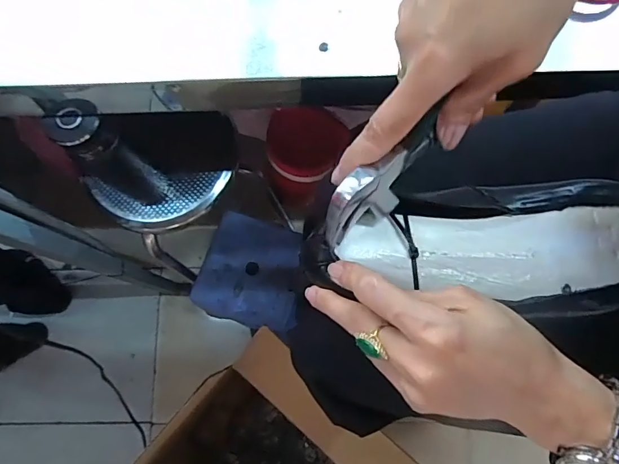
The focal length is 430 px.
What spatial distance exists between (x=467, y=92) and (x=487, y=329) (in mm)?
119

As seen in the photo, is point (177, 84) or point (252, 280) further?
point (252, 280)

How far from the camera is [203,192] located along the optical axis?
73.6 cm

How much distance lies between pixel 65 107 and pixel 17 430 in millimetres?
1034

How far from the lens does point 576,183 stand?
288 millimetres

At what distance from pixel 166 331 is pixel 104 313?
17.2cm

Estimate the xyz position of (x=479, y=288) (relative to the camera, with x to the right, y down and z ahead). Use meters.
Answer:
(0.107, 0.036, 0.269)

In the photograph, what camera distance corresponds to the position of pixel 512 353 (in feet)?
0.687

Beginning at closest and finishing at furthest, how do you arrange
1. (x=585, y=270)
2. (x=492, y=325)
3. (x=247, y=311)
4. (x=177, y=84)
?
(x=492, y=325)
(x=585, y=270)
(x=177, y=84)
(x=247, y=311)

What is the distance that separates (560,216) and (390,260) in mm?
115

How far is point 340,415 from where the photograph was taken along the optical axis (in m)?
0.390

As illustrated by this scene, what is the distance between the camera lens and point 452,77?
0.199m

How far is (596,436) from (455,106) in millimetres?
182

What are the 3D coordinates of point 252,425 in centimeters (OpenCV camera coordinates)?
(-14.4, 48.7, 107.9)

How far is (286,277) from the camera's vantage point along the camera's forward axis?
93.2 centimetres

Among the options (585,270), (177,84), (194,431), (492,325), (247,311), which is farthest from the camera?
(194,431)

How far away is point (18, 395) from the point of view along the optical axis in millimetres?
1155

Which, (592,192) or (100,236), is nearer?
(592,192)

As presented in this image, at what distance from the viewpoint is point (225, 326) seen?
3.785 feet

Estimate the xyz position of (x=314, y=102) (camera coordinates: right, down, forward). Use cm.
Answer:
(0.5, -14.7, 48.7)

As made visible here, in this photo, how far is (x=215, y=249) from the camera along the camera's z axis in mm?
935

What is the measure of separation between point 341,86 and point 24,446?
1.249 meters

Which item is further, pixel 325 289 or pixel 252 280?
pixel 252 280
